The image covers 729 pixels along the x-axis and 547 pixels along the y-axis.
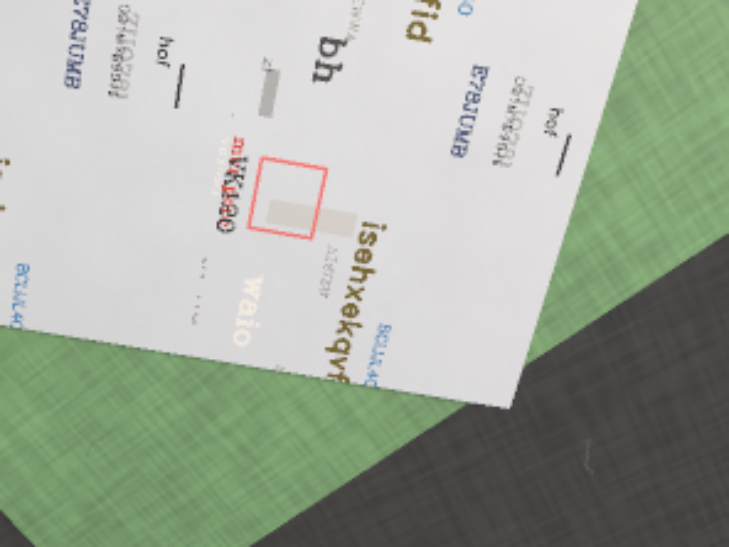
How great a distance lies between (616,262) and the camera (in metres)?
0.309

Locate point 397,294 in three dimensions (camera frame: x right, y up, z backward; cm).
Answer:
(0.9, -0.6, -28.4)

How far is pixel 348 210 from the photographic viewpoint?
0.904 ft

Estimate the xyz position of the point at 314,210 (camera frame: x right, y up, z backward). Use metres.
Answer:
(-0.015, 0.017, -0.274)

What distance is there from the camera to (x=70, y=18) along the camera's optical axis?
0.824 feet

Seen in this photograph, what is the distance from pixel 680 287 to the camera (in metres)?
0.317

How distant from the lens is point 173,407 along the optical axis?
0.989ft

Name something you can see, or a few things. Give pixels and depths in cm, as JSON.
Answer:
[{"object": "book", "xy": [217, 85], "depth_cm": 26.1}]

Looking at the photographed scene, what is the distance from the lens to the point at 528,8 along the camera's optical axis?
0.268m

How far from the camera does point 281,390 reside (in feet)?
1.001

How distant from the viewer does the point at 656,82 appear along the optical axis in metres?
0.296
